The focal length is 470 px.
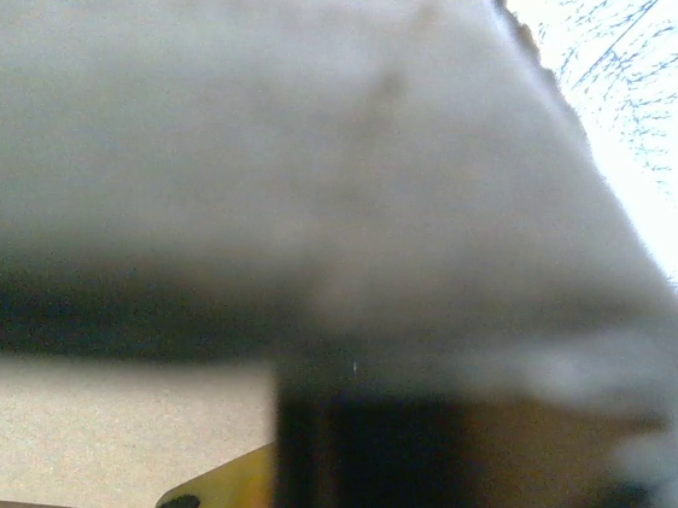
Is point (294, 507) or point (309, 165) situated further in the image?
point (309, 165)

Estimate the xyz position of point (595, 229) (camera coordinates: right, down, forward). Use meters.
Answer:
(0.052, -0.005, 0.094)

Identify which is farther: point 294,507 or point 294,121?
point 294,121

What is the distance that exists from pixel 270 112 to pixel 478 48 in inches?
1.55

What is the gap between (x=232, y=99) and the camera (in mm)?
90

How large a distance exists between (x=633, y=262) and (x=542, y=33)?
5.2cm

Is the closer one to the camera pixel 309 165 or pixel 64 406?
pixel 309 165

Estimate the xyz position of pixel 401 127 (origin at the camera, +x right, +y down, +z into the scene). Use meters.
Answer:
(0.012, -0.024, 0.090)

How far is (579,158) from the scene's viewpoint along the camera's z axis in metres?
0.087

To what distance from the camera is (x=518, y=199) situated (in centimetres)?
9.2

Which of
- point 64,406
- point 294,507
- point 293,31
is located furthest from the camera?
point 64,406

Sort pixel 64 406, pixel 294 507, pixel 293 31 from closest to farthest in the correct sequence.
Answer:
pixel 294 507, pixel 293 31, pixel 64 406

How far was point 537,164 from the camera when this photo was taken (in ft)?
0.291

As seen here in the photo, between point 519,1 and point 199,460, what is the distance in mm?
140

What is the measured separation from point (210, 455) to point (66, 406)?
43 mm

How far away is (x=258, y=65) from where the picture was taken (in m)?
0.087

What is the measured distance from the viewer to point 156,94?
0.298 feet

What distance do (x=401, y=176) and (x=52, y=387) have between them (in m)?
0.113

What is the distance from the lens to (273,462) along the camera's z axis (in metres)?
0.072

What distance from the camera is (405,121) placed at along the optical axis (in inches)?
3.51

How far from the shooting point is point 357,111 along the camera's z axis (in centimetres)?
9.0

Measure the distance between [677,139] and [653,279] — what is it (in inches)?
1.26

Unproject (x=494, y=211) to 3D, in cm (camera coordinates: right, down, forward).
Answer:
(3.1, -0.8, 9.4)
